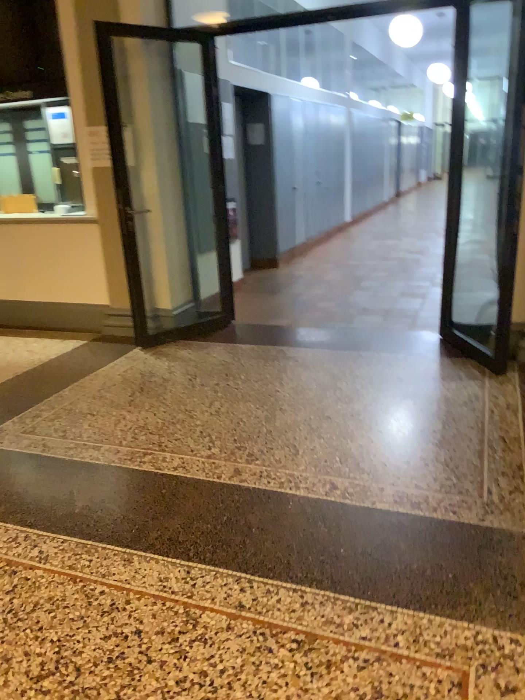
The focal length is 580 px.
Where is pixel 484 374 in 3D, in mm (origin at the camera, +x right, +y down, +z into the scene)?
(1422, 206, 3717)

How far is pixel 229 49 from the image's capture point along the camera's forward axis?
4754 millimetres

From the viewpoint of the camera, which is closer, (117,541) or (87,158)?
(117,541)

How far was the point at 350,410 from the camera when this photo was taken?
329 centimetres

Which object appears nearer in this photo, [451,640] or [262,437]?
[451,640]

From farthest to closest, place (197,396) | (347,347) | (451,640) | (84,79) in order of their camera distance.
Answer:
(84,79)
(347,347)
(197,396)
(451,640)

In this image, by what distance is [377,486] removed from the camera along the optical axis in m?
2.54

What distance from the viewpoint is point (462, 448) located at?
2.82 metres

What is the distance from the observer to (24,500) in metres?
2.55

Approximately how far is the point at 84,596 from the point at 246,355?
7.99 feet

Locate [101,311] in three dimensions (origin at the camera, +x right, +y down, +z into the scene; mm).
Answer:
(-1351, -258, 4910)

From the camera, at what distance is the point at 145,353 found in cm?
441

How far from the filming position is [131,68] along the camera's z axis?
4320 millimetres

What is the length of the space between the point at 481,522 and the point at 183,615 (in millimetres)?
1173

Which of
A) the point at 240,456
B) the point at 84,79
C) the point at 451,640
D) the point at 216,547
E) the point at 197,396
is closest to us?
the point at 451,640

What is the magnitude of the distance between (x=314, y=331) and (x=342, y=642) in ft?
9.82

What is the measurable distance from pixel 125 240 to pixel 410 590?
3526mm

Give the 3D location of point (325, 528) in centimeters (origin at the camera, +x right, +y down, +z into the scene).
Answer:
(25, 72, 226)

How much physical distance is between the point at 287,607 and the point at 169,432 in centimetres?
145

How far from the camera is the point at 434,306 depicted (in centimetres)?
473

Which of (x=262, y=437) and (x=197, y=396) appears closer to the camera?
(x=262, y=437)

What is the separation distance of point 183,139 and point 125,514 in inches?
136

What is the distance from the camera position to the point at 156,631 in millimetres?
1789
